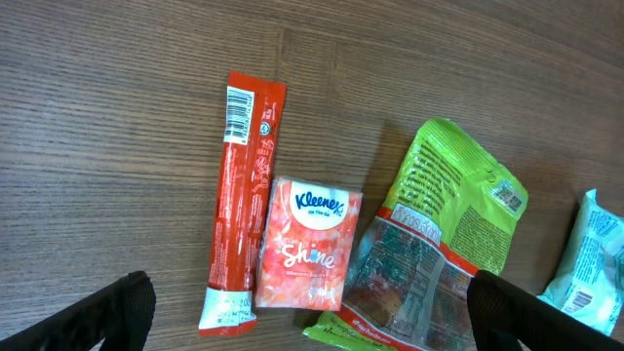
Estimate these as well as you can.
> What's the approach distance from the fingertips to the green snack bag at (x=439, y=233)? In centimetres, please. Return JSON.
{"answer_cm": 11.1}
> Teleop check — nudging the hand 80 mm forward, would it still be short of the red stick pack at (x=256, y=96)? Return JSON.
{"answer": true}
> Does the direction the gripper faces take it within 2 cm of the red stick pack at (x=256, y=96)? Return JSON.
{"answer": false}
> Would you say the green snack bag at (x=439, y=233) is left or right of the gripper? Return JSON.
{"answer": "right"}
